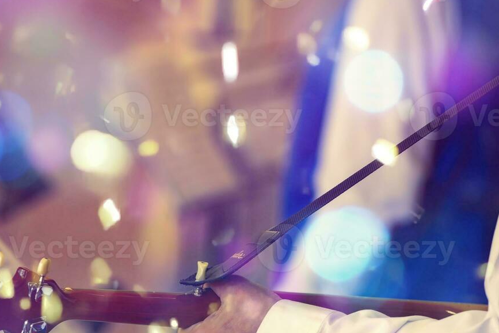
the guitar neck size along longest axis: 497 mm.
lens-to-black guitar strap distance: 960 mm.
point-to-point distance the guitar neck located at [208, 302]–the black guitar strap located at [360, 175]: 260 mm.
